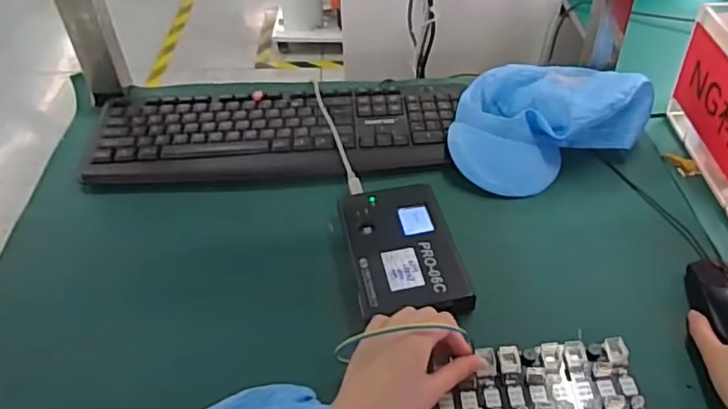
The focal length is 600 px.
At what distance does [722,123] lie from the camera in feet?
2.12

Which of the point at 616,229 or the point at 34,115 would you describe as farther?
the point at 34,115

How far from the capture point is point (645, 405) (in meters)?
0.47

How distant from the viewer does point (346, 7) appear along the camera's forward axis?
42.43 inches

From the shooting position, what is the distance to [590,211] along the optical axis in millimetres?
634

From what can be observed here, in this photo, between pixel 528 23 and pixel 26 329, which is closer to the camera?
pixel 26 329

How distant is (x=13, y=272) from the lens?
0.62 meters

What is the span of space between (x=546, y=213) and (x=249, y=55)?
1924 mm

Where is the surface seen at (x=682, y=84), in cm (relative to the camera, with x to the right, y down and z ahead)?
(41.1, -15.5, 73.2)

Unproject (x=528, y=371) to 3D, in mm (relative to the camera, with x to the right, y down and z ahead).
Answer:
(138, 140, 495)

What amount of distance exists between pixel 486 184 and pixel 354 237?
0.17m

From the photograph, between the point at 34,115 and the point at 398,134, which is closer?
the point at 398,134

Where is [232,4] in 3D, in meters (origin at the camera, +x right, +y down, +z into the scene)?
(-0.534, -0.835, 2.574)

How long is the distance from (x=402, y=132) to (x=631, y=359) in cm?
35.1

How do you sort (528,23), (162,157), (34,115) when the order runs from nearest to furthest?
(162,157) < (528,23) < (34,115)

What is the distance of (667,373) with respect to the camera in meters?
0.49

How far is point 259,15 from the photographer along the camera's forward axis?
2.53 m

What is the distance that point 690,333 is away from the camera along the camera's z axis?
1.663 ft

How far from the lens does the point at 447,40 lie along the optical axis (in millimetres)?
1094

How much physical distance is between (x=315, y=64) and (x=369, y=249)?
180.5 centimetres

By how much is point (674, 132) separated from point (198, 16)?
211.1 cm

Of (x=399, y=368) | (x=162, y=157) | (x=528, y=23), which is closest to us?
(x=399, y=368)

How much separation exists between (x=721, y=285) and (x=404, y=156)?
350mm
